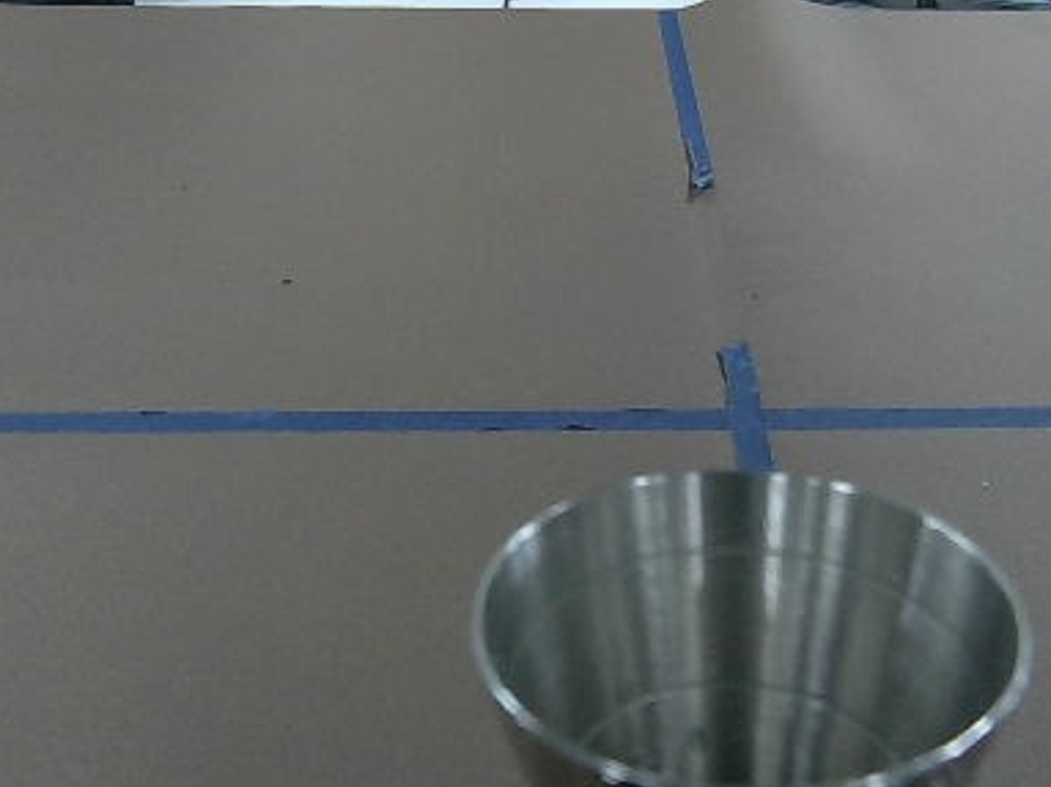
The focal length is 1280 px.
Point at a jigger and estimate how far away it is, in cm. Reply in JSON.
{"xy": [753, 678], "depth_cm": 19.2}
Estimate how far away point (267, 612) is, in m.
0.29
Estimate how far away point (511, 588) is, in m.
0.18
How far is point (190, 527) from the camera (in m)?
0.32
